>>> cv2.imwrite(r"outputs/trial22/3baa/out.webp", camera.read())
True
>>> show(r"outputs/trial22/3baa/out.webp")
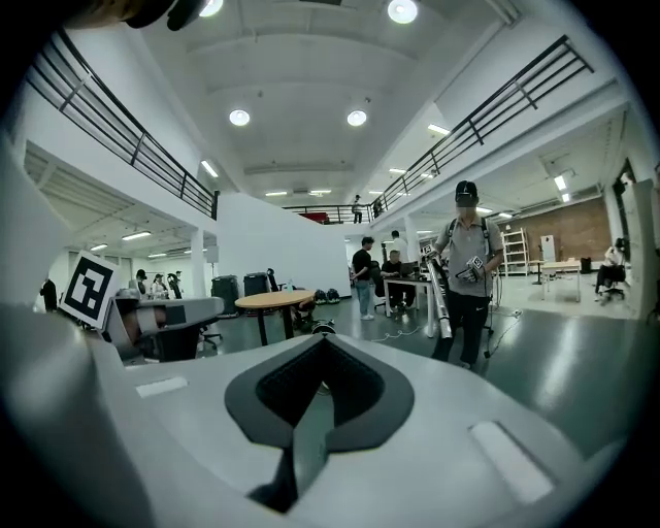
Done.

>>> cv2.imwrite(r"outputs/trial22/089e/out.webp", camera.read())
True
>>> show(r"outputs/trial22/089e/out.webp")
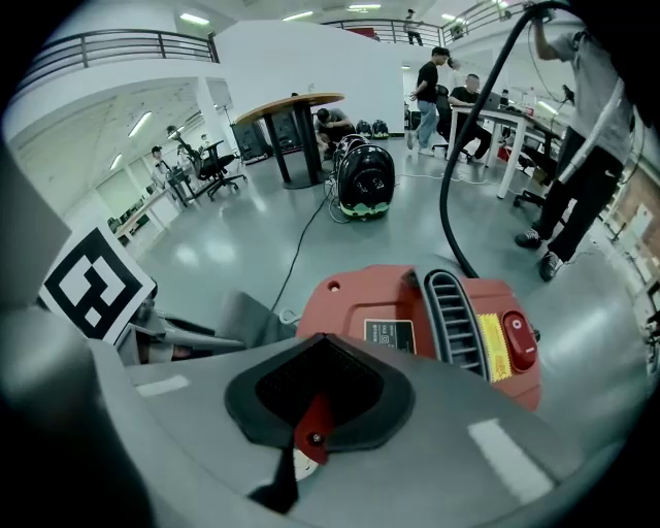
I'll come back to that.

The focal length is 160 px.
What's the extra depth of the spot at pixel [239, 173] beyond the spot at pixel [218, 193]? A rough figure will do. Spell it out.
fifty-four centimetres

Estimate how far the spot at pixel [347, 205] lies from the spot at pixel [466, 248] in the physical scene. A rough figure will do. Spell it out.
sixty-five centimetres

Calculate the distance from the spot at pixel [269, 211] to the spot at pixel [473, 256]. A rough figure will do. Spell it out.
one hundred thirty-four centimetres

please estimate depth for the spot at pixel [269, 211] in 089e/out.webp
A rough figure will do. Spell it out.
one hundred fifteen centimetres

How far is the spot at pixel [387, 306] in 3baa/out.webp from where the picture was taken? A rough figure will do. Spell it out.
two hundred fifty-seven centimetres

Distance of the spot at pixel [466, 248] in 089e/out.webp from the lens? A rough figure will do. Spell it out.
sixty-two centimetres

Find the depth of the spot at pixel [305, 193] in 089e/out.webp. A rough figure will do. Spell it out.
one hundred twenty-five centimetres

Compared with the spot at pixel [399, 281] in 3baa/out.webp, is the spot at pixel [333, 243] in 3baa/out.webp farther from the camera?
yep

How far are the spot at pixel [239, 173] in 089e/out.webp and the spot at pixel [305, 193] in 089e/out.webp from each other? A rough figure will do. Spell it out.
two hundred twenty centimetres

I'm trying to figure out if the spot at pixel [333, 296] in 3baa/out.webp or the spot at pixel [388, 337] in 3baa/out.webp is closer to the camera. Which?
the spot at pixel [388, 337] in 3baa/out.webp

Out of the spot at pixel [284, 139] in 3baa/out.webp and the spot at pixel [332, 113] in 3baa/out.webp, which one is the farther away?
the spot at pixel [284, 139] in 3baa/out.webp

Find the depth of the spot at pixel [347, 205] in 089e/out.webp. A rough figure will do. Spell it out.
seventy-nine centimetres

